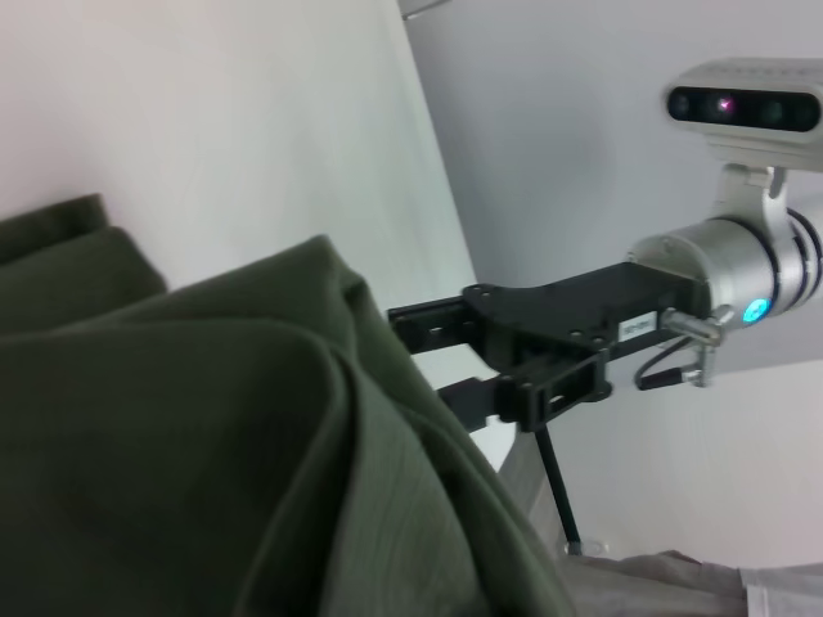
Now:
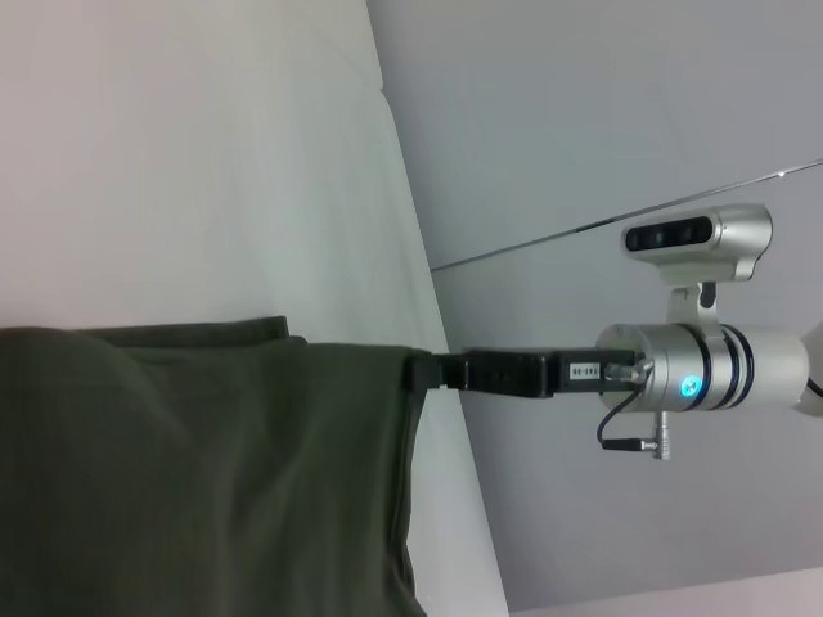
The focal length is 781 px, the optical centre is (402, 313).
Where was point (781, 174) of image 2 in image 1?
out of view
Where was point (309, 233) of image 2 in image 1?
[159, 22]
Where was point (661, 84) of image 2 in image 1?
out of view
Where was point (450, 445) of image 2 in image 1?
[430, 248]
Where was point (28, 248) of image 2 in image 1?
out of view
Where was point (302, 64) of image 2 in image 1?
out of view
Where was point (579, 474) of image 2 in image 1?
[592, 259]
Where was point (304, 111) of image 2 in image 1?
out of view
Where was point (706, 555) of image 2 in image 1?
[739, 342]
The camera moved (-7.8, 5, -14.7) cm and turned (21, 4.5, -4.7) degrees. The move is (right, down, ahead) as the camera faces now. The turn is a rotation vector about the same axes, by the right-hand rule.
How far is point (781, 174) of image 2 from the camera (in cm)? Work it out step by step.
Match in image 1: out of view, so can't triangulate
Depth by eye ~ 76.6 cm
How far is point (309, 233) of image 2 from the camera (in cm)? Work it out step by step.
Match in image 1: (159, 22)
Lens distortion: small
With the camera's turn undone = (159, 22) rotated by (-21, -4.5, 4.7) degrees = (121, 297)
Shift in x = 121 - 309 = -188 px
Pixels from centre = 121 - 402 = -281 px
Depth = (focal length * move right - pixels from centre * move ahead) / shift = (781 * (-7.8) - (-281) * (-14.7)) / (-188) = (-6091.8 - 4130.7) / (-188) = -10222.5 / (-188) = 54.4 cm
